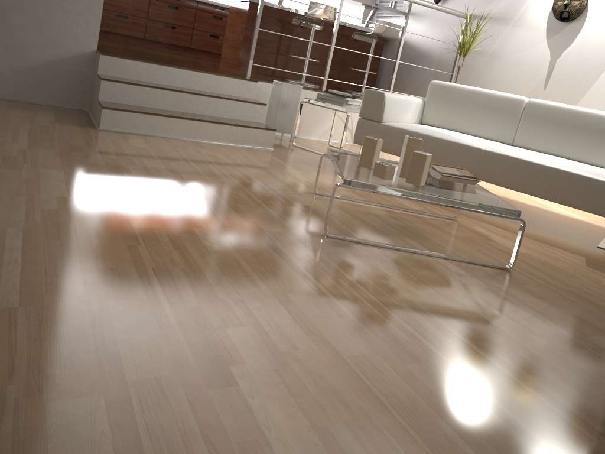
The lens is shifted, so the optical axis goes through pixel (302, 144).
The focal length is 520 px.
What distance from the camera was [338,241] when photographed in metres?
2.03

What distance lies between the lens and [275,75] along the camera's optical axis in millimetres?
5898

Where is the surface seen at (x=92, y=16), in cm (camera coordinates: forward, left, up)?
(375, 152, 93)

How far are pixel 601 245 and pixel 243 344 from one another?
2463mm

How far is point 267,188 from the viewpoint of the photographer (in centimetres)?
264

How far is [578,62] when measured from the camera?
13.9 ft

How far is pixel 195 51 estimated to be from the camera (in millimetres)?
7148

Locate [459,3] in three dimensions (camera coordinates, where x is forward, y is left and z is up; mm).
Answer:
(5503, -1669, 1492)

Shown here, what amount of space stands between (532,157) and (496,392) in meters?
2.05

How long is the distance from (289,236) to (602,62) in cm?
334

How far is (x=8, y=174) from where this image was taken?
2.03 m

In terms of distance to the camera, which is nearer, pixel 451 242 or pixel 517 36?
pixel 451 242

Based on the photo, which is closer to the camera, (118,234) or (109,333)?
(109,333)

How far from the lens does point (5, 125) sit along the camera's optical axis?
2.85 m

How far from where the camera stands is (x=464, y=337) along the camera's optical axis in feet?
4.71

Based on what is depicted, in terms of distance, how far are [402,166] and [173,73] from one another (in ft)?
7.25

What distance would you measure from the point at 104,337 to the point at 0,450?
33 cm

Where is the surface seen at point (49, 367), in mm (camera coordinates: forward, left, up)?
(965, 472, -417)

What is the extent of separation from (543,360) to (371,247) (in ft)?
2.53

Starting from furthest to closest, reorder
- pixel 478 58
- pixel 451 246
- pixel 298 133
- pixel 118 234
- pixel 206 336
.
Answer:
pixel 478 58, pixel 298 133, pixel 451 246, pixel 118 234, pixel 206 336

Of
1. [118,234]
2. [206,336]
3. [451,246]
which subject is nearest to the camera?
[206,336]

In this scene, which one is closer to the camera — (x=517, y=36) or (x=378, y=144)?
(x=378, y=144)

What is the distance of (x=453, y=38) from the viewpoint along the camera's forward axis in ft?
18.1
